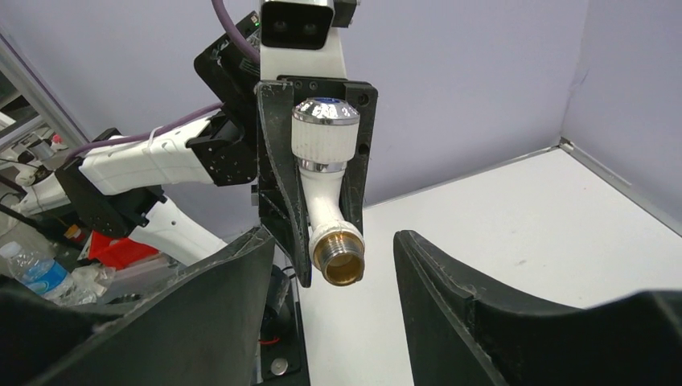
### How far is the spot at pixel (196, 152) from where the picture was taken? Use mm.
354mm, roughly.

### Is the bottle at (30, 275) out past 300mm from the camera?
yes

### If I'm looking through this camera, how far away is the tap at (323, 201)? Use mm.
200mm or so.

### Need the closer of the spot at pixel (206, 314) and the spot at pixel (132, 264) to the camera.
The spot at pixel (206, 314), I think.

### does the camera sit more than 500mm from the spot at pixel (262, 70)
no

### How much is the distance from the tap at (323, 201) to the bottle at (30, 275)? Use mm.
It's about 834mm.

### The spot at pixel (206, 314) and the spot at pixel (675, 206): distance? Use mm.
I'd say 867mm.

